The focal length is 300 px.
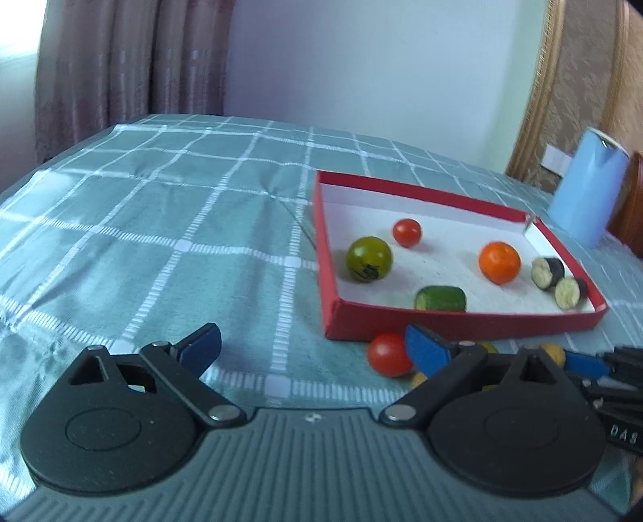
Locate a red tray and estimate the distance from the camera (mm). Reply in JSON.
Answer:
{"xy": [328, 257], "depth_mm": 186}

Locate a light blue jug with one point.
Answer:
(587, 189)

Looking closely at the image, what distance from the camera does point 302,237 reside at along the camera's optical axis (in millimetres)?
260

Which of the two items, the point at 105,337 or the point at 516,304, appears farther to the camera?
the point at 516,304

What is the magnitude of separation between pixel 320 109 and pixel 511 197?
86.0cm

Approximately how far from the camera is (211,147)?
0.41 meters

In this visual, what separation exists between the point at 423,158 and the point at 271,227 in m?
0.44

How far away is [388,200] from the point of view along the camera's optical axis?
32.3 centimetres

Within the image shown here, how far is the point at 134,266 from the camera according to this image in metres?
0.19

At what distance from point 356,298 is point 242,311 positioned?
0.08 meters

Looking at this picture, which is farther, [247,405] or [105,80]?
[105,80]

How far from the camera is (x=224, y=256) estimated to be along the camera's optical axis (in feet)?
0.72

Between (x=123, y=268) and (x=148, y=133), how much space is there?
0.38m

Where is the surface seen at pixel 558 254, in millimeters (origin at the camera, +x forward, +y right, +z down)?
(292, 318, 0)

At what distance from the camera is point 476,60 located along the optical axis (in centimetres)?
82.6

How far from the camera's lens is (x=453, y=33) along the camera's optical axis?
31.35 inches

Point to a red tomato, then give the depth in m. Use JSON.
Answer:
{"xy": [388, 354], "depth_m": 0.153}

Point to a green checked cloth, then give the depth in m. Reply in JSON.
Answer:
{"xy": [161, 225], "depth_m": 0.239}

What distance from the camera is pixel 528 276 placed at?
27.6 cm

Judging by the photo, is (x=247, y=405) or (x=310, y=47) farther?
(x=310, y=47)

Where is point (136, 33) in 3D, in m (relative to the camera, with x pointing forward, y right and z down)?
(0.556, -0.501, -0.624)
